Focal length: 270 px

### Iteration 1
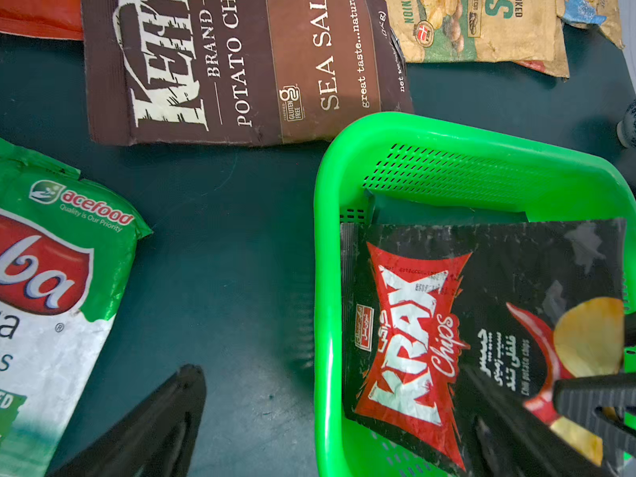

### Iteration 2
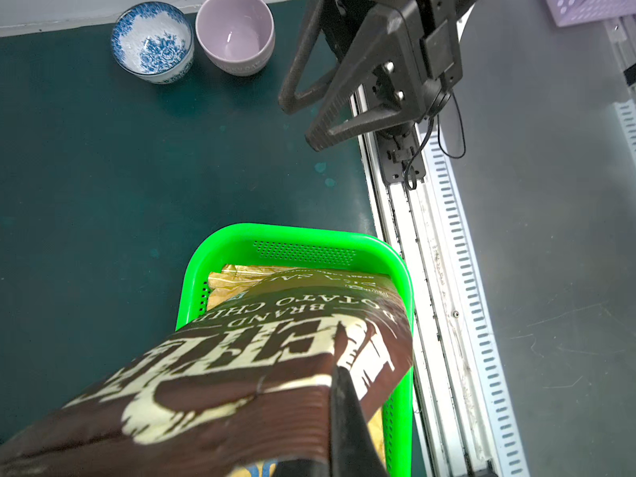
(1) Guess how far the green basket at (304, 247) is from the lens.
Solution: Roughly 339mm.
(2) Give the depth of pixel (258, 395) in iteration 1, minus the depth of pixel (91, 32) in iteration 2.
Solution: -218mm.
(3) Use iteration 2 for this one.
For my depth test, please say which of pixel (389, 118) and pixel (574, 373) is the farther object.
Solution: Pixel (574, 373).
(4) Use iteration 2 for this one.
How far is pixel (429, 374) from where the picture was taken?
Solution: Roughly 395mm.
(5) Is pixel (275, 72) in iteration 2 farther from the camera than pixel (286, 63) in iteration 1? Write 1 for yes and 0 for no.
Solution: 1
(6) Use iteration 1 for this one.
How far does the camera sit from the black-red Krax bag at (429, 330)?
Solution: Roughly 193mm.
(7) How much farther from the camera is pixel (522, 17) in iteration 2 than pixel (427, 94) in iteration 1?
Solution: 154mm.
